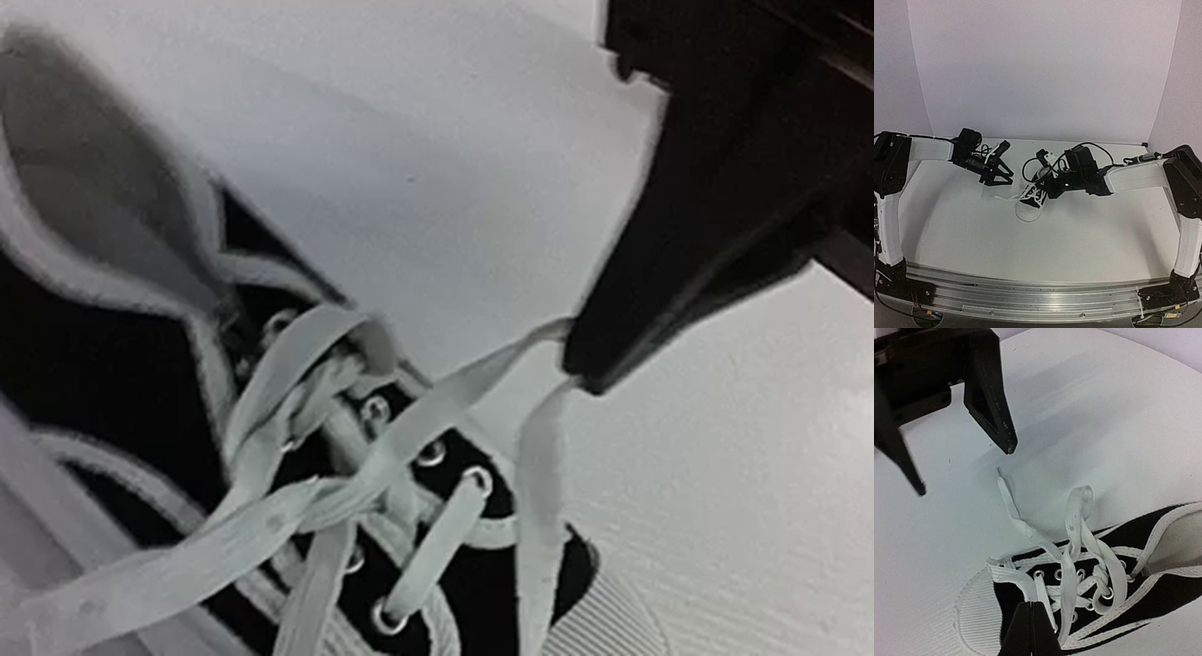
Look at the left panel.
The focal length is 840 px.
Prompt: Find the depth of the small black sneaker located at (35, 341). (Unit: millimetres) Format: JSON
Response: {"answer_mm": 164}

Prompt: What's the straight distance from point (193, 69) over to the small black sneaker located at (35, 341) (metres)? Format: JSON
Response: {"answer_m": 0.245}

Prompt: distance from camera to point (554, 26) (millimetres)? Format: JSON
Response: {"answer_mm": 546}

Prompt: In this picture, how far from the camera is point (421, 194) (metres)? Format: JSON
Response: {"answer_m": 0.366}

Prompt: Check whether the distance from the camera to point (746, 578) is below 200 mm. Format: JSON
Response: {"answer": false}

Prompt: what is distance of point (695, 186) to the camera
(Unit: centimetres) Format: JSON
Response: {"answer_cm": 14.4}

